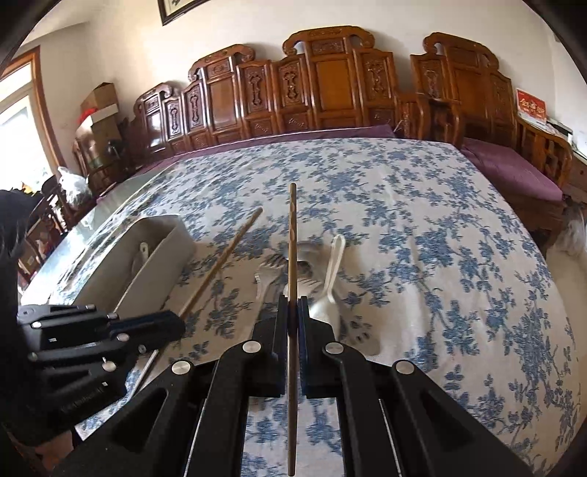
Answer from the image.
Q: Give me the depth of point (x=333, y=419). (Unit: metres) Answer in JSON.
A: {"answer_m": 0.129}
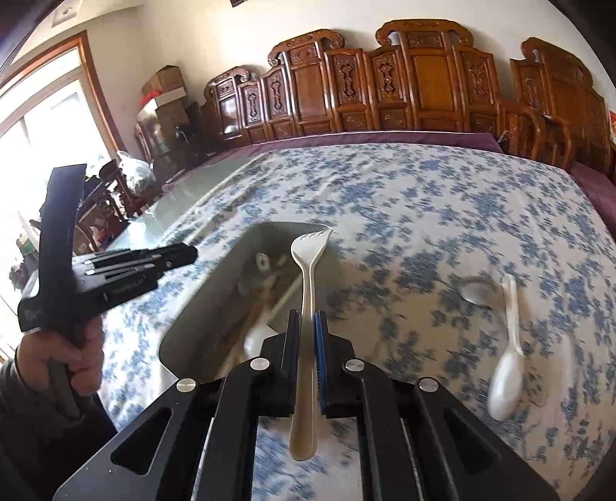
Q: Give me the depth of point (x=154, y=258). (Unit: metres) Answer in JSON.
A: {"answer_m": 0.168}
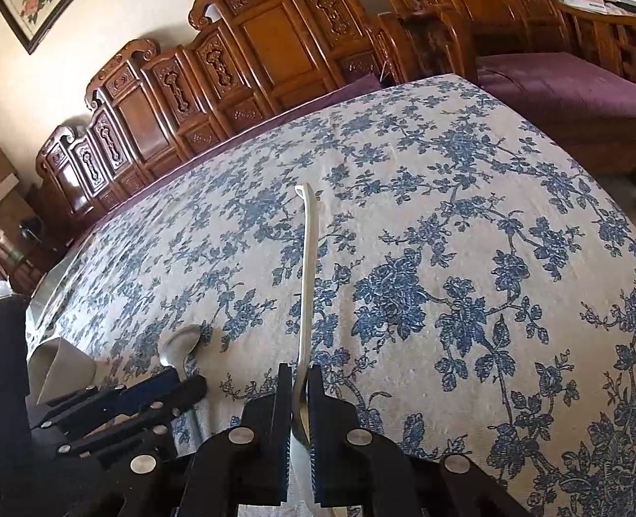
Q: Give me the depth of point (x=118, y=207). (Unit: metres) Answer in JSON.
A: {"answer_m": 1.382}
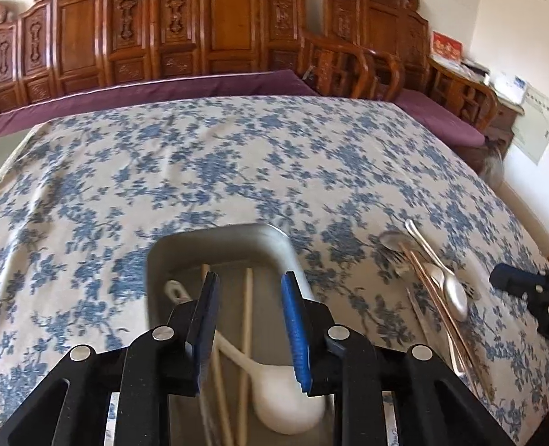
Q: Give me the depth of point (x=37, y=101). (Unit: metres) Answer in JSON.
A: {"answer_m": 0.869}
